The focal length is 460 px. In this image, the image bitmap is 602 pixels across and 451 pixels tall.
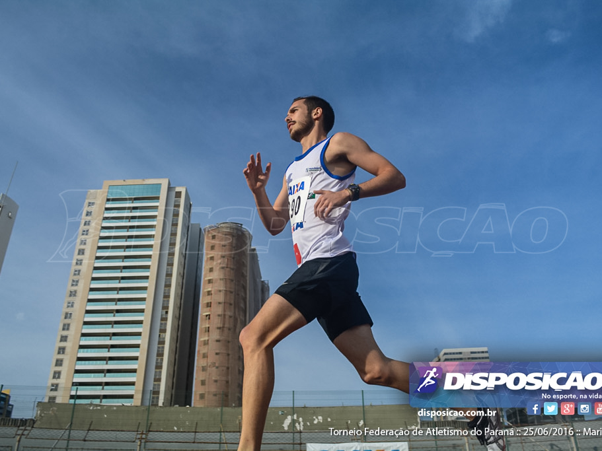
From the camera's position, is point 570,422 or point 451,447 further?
point 451,447

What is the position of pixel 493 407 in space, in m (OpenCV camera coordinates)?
(1.55, 1.46, 3.65)

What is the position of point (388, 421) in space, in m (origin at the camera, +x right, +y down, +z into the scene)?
(5.27, 11.84, 27.50)

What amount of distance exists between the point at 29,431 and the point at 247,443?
18617 millimetres

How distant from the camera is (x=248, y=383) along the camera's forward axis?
2705mm

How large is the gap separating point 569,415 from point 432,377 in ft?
4.74

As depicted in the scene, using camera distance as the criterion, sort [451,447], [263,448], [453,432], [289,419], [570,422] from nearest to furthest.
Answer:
[570,422] → [453,432] → [451,447] → [263,448] → [289,419]

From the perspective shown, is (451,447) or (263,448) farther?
(263,448)

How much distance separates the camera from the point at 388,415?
100 ft

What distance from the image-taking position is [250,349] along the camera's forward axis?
2780 millimetres

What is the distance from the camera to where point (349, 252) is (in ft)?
10.5

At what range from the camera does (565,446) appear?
10542 mm

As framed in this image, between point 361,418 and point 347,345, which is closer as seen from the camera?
point 347,345

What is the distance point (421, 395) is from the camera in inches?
125

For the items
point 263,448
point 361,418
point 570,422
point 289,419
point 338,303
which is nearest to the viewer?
point 338,303

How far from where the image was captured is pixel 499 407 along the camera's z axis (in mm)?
3734

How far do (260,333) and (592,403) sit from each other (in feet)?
8.66

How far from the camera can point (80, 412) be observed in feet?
191

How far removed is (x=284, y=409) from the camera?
54.9 metres

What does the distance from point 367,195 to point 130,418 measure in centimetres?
6665

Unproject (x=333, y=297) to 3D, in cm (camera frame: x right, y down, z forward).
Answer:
(21, 48, 302)

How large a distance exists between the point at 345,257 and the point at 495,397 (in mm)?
1714

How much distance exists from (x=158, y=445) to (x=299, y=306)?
5131 centimetres
